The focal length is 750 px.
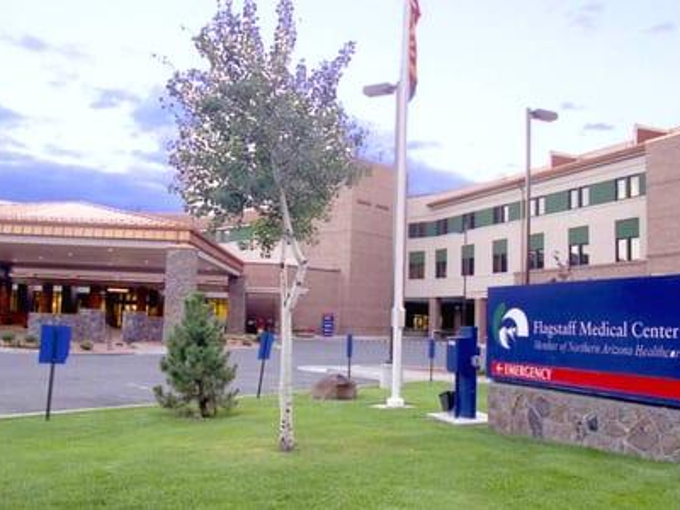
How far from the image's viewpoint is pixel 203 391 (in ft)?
42.7

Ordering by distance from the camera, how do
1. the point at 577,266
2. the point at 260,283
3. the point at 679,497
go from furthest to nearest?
the point at 260,283 > the point at 577,266 > the point at 679,497

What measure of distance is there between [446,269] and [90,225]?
38.4 meters

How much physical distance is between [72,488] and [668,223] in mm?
43755

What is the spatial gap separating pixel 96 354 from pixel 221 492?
2537cm

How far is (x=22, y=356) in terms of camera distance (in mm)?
28412

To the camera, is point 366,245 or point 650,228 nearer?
point 650,228

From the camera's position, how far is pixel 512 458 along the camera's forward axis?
9150 mm

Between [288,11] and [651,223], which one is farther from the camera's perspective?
[651,223]

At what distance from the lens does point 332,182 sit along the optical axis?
1066 centimetres

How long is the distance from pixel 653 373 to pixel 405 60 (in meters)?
8.49

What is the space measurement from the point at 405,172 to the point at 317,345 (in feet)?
113

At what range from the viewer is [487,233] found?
63646 millimetres

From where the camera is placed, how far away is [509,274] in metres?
60.5

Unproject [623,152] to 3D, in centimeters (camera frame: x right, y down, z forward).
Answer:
(1869, -680, 4984)

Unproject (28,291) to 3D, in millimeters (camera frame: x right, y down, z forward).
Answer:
(-28189, 3299, 67558)

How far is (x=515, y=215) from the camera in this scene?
60.7m

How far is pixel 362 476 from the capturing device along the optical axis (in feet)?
25.6

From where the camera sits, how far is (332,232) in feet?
234

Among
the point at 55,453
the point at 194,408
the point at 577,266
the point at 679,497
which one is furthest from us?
the point at 577,266

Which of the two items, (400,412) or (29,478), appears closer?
(29,478)

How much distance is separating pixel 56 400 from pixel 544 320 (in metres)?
10.5

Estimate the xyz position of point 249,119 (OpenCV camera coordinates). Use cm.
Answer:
(-121, -180, 996)
